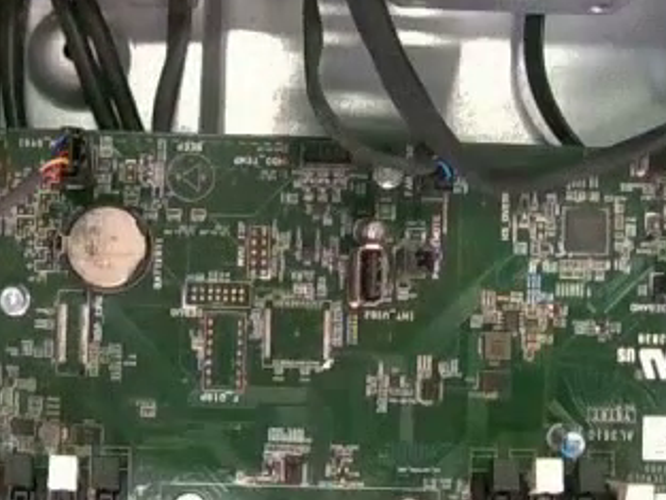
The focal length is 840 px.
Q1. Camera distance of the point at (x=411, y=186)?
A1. 22 cm

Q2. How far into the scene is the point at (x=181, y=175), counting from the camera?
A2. 22 cm

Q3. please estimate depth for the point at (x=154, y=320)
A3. 21 cm

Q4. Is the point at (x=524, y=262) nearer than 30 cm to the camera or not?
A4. Yes

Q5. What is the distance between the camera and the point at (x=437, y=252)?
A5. 22 cm

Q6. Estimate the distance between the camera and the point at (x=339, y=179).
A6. 22 cm

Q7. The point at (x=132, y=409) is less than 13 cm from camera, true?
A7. No

